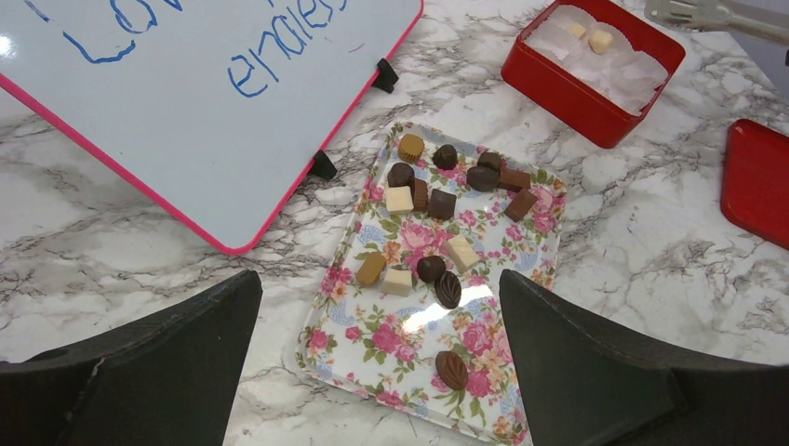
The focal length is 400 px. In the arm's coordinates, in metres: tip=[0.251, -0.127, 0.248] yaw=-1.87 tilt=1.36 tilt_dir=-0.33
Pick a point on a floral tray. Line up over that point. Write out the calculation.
Floral tray: at (373, 336)
Spot straight below the gripper: (349, 372)
Gap right in the image ≈ 0.020 m
Gap up in the image ≈ 0.031 m
Image right, in the arm's axes = (cos(yaw), sin(yaw)) = (cos(-1.87), sin(-1.87)) = (-0.295, -0.956)
Image up, in the arm's axes = (-sin(yaw), cos(yaw)) = (0.956, -0.295)
Move = gap right * image right + gap up * image up = 0.020 * (-0.295, -0.956) + 0.031 * (0.956, -0.295) = (0.024, -0.028) m
Target = tip + move = (0.251, -0.127) + (0.024, -0.028) = (0.275, -0.155) m
Distance to move = sqrt(0.024^2 + (-0.028)^2) = 0.037 m
Lined up before the move (within 0.02 m)? 0.037 >= 0.02, so no
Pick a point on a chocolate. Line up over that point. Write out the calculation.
Chocolate: at (431, 265)
Spot straight below the gripper: (349, 372)
Gap right in the image ≈ 0.071 m
Gap up in the image ≈ 0.093 m
Image right, in the arm's axes = (cos(yaw), sin(yaw)) = (cos(-1.87), sin(-1.87)) = (-0.295, -0.956)
Image up, in the arm's axes = (-sin(yaw), cos(yaw)) = (0.956, -0.295)
Move = gap right * image right + gap up * image up = 0.071 * (-0.295, -0.956) + 0.093 * (0.956, -0.295) = (0.068, -0.095) m
Target = tip + move = (0.251, -0.127) + (0.068, -0.095) = (0.319, -0.222) m
Distance to move = sqrt(0.068^2 + (-0.095)^2) = 0.117 m
Lined up before the move (within 0.02 m)? 0.117 >= 0.02, so no
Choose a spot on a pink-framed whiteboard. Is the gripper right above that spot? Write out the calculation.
Pink-framed whiteboard: at (204, 90)
Spot straight below the gripper: (349, 372)
Gap right in the image ≈ -0.132 m
Gap up in the image ≈ 0.199 m
Image right, in the arm's axes = (cos(yaw), sin(yaw)) = (cos(-1.87), sin(-1.87)) = (-0.295, -0.956)
Image up, in the arm's axes = (-sin(yaw), cos(yaw)) = (0.956, -0.295)
Move = gap right * image right + gap up * image up = -0.132 * (-0.295, -0.956) + 0.199 * (0.956, -0.295) = (0.229, 0.067) m
Target = tip + move = (0.251, -0.127) + (0.229, 0.067) = (0.480, -0.060) m
Distance to move = sqrt(0.229^2 + 0.067^2) = 0.239 m
Lined up (within 0.02 m)? 0.239 >= 0.02, so no
